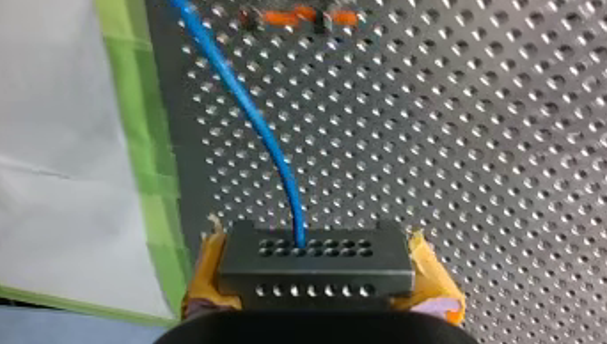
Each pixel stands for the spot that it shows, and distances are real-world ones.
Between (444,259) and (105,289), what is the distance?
0.391 m

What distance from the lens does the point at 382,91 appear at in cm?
37.1

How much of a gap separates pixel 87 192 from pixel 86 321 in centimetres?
23.8

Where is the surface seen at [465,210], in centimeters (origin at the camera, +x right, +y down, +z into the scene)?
(12.6, 3.0, 41.3)

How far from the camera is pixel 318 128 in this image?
403 mm

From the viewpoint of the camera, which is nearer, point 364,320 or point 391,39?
point 364,320

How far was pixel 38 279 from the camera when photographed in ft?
2.118

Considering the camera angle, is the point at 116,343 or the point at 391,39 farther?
the point at 116,343

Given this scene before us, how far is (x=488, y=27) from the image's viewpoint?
32.7cm

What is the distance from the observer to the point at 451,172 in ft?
1.301

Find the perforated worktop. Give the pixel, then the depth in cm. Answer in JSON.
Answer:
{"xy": [547, 171], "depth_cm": 37.8}

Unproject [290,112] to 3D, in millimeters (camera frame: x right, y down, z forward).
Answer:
(-10, -45, 401)

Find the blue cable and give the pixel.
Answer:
[254, 117]

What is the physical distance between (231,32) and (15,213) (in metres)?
0.374

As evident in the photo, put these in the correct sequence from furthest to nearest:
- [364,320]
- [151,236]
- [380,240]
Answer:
[151,236], [380,240], [364,320]

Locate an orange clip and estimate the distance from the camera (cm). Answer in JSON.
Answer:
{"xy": [299, 15], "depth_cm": 35.1}

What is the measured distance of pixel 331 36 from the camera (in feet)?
1.170

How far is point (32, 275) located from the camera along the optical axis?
646 millimetres

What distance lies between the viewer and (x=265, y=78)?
390mm

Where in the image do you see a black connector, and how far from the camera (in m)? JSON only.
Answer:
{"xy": [316, 272], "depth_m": 0.111}

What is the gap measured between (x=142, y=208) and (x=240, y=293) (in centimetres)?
42.0
